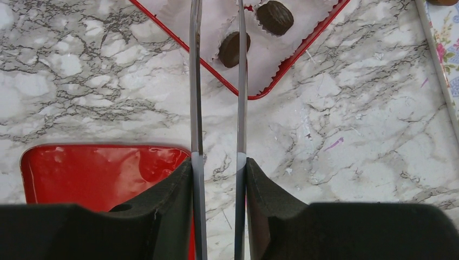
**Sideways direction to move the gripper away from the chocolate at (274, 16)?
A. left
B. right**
A.

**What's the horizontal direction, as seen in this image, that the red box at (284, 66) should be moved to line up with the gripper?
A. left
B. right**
A.

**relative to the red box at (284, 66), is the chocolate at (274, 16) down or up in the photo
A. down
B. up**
B.

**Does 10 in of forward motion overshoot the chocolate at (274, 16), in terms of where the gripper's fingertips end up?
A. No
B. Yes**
B.

